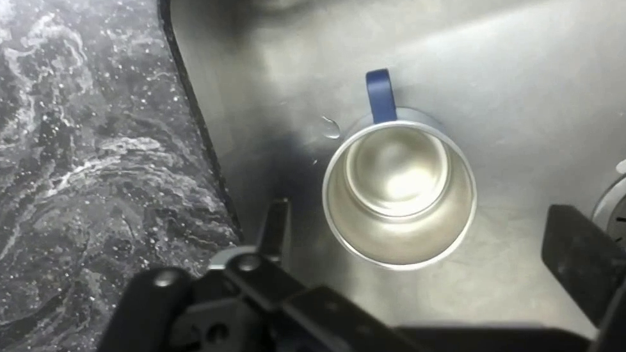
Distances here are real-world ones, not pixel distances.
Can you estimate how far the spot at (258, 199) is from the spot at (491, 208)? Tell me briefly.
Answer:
Somewhere around 181 mm.
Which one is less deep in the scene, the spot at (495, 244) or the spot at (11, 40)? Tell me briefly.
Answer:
Pretty sure it's the spot at (11, 40).
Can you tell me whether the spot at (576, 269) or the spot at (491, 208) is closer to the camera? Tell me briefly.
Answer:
Pretty sure it's the spot at (576, 269).
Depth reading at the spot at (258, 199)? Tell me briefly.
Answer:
The spot at (258, 199) sits about 300 mm away.
